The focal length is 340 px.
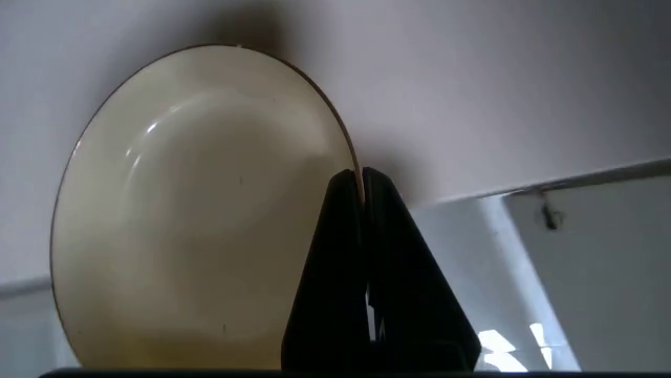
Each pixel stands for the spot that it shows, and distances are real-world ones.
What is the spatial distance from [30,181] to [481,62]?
26.5 cm

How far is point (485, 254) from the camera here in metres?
0.52

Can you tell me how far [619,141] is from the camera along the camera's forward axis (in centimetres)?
14.9

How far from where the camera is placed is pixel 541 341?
1.636 feet

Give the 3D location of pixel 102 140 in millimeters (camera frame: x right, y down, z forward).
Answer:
(-107, -22, 157)

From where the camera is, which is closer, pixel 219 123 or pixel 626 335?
pixel 219 123

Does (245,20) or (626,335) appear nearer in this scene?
(245,20)

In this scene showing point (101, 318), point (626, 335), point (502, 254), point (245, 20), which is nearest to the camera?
point (101, 318)

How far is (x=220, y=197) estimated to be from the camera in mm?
161

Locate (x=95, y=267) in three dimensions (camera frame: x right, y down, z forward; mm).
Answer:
(-108, 36, 153)

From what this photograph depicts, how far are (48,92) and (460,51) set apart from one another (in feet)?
0.79

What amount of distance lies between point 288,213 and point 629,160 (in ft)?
0.49

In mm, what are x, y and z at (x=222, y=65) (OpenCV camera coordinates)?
(-48, -53, 147)

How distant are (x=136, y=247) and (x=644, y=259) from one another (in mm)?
284

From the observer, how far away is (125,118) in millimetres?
158

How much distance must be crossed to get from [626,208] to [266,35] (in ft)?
0.77

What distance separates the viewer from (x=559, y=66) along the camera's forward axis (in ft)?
0.51

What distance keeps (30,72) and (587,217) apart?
39.2cm

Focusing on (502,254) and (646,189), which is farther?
(502,254)

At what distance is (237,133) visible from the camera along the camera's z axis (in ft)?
0.52

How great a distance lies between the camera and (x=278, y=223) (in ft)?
0.51

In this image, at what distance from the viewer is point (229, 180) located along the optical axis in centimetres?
16.0

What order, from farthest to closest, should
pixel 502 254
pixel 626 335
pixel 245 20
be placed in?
pixel 502 254 > pixel 626 335 > pixel 245 20
